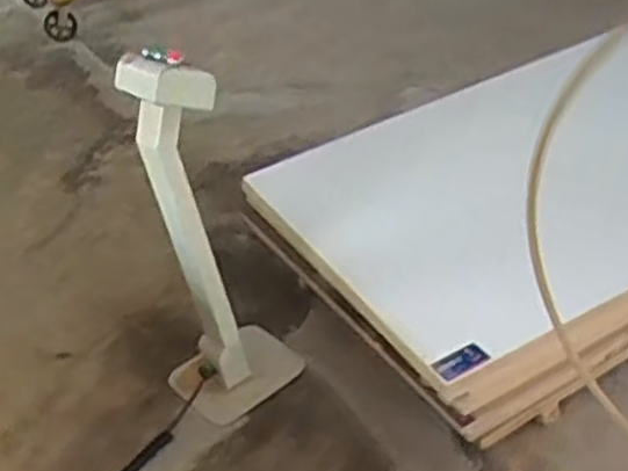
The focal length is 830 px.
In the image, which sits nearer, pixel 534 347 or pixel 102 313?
pixel 534 347

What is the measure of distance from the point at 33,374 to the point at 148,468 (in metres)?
0.41

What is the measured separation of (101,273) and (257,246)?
0.50 metres

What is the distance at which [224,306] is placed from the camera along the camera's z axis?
79.04 inches

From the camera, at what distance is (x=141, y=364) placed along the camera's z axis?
229.7 cm

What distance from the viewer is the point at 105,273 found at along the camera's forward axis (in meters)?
2.60

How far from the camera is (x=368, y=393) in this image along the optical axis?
2.04 meters

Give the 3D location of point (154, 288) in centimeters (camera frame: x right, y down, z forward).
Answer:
(-51.7, 17.2, 272.9)

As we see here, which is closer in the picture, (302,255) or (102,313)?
(302,255)

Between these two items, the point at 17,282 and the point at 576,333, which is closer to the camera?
the point at 576,333

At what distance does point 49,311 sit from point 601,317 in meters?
1.57

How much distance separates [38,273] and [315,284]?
41.44 inches

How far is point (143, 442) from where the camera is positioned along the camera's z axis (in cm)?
205.5

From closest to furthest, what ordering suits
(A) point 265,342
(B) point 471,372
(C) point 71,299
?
(B) point 471,372 → (A) point 265,342 → (C) point 71,299

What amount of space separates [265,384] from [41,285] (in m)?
0.99

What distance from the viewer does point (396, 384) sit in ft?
6.77

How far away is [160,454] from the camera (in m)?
1.99

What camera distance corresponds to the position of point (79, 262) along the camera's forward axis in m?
2.52

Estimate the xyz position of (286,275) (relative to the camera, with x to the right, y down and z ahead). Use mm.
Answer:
(-82, 118, 2456)

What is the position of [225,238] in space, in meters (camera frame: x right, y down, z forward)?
(-0.265, 0.009, 2.508)

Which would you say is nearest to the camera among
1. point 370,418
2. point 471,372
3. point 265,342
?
point 471,372

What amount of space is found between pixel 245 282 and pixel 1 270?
2.807 feet

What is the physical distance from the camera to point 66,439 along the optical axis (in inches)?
78.46
